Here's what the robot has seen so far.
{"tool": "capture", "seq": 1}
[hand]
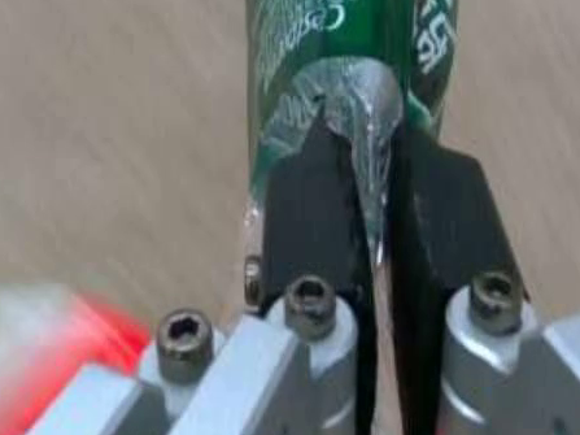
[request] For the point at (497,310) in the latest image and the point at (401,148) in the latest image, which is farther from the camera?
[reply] the point at (401,148) in the latest image
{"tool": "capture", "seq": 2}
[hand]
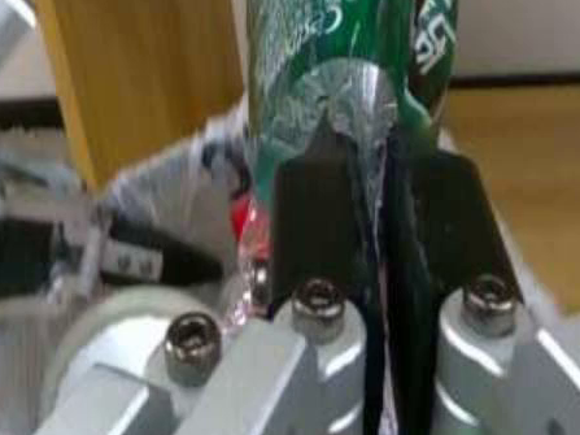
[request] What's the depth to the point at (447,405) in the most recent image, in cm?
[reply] 9.7 centimetres
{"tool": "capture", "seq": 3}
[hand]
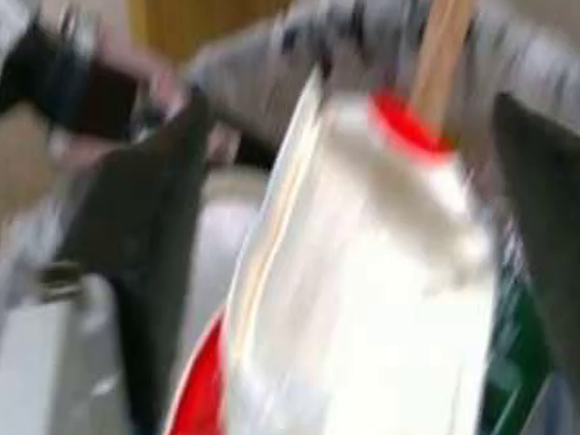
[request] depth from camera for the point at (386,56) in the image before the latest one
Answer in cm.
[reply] 13.7 centimetres
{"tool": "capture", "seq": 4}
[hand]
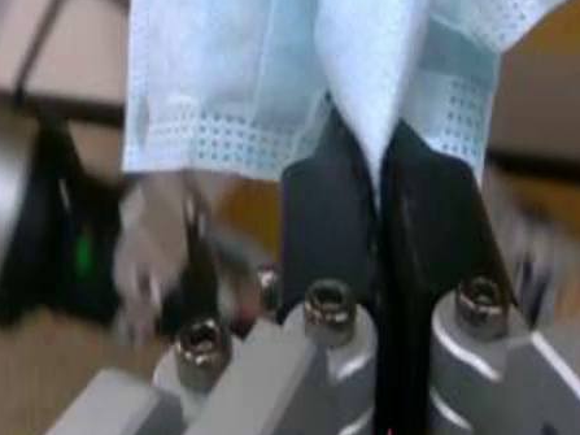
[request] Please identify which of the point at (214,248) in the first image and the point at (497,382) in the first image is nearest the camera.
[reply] the point at (497,382) in the first image
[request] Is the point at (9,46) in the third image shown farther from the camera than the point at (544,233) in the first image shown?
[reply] no
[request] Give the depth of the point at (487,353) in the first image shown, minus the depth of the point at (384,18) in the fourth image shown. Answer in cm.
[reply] -3.8 centimetres
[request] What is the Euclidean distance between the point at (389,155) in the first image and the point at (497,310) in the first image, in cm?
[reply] 4.6 centimetres
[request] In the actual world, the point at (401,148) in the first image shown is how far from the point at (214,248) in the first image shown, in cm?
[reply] 23.0 centimetres
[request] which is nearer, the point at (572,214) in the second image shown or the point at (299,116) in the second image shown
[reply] the point at (299,116) in the second image shown
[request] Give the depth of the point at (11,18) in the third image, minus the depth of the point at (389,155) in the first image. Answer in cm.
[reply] 10.7 centimetres
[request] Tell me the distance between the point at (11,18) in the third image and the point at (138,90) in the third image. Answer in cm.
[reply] 5.3 centimetres
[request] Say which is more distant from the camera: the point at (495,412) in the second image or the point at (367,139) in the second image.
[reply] the point at (367,139) in the second image
